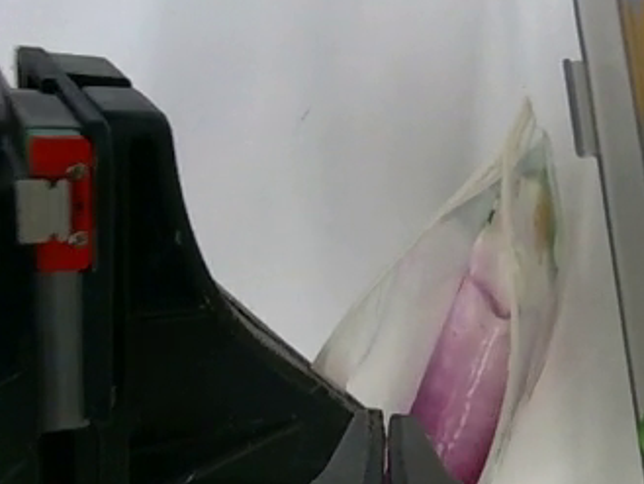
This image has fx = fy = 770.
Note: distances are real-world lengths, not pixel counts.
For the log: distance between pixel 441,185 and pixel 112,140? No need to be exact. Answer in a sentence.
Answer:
In the real scene, pixel 441,185 and pixel 112,140 are separated by 11 inches, point to point.
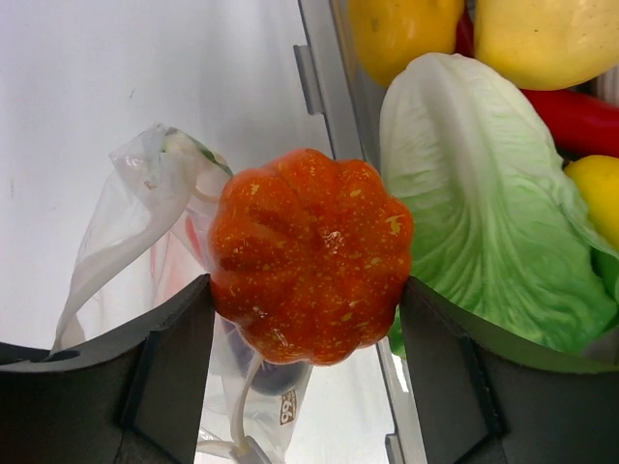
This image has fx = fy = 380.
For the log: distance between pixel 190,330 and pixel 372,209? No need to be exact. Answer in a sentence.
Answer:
In the real scene, pixel 190,330 and pixel 372,209 are separated by 3 inches, point to point.
